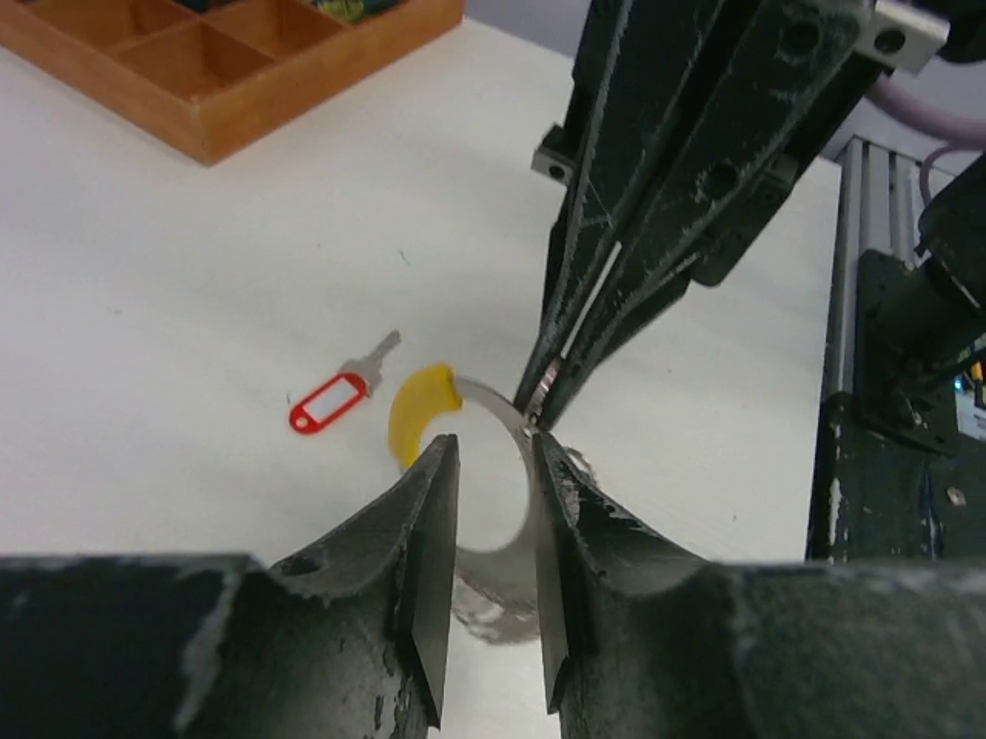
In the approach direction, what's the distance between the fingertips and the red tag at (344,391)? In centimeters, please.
~13.3 centimeters
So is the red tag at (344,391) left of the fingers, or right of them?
left
